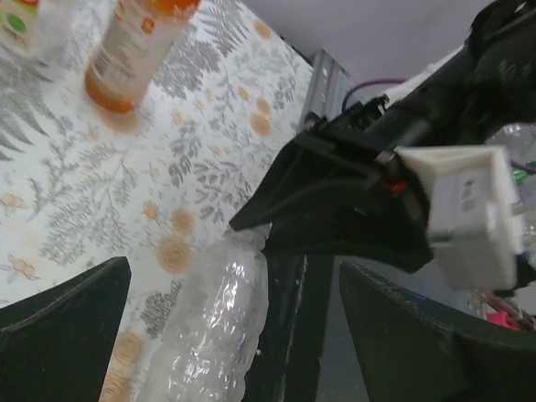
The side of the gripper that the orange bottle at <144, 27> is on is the left.
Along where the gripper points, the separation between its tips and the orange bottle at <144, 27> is 9.3 inches.
